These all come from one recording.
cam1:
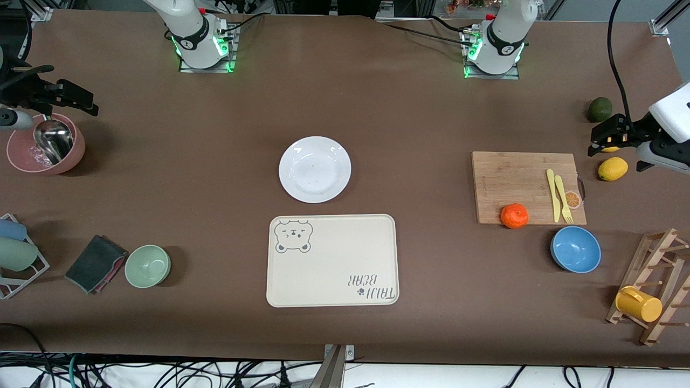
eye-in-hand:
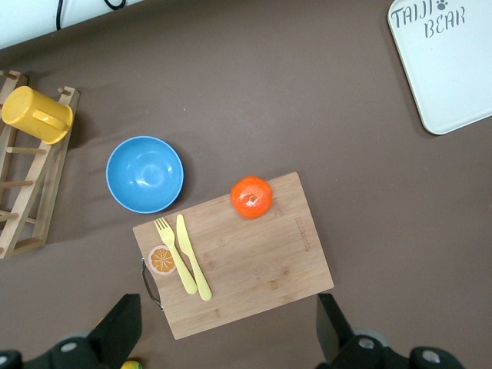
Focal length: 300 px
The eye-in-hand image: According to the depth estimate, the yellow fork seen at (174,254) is 558 millimetres from the camera.
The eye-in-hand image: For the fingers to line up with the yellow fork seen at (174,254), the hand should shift 128 millimetres to the left.
